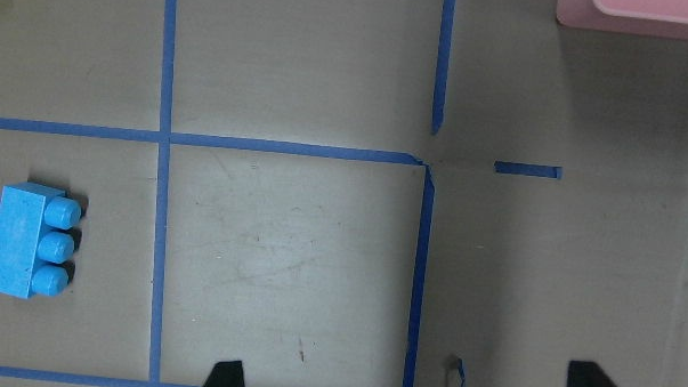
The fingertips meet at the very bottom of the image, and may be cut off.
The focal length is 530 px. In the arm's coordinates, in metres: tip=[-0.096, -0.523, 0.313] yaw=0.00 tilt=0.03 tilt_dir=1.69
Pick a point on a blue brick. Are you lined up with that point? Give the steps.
Blue brick: at (37, 211)
Where the gripper would land: (386, 213)
Gap right in the picture: about -0.299 m
Gap up in the picture: about 0.011 m
Picture right, in the arm's axes = (cos(yaw), sin(yaw)) = (cos(0.00), sin(0.00)) = (1.000, 0.000)
Picture up, in the arm's axes = (-sin(yaw), cos(yaw)) = (0.000, 1.000)
Move = gap right * picture right + gap up * picture up = -0.299 * (1.000, 0.000) + 0.011 * (0.000, 1.000) = (-0.299, 0.011) m
Target = tip + move = (-0.096, -0.523) + (-0.299, 0.011) = (-0.395, -0.512) m
Length of the move = sqrt((-0.299)^2 + 0.011^2) = 0.299 m
Lined up (within 0.02 m)? 0.299 >= 0.02, so no
